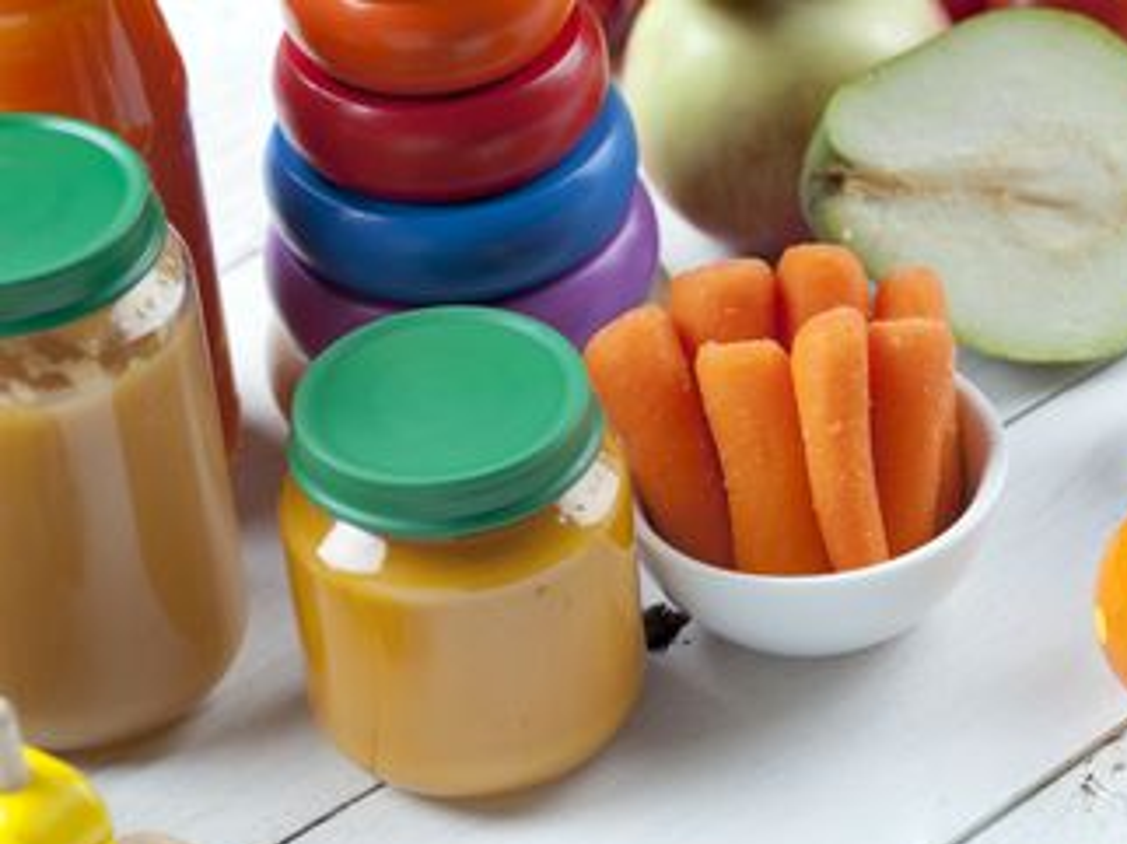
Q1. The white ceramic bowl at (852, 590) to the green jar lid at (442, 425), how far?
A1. Around 8.7 cm

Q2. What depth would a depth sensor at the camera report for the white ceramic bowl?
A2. Around 82.9 cm

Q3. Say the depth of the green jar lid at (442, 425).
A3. Around 78.6 cm

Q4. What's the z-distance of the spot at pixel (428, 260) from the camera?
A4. Around 85.0 cm

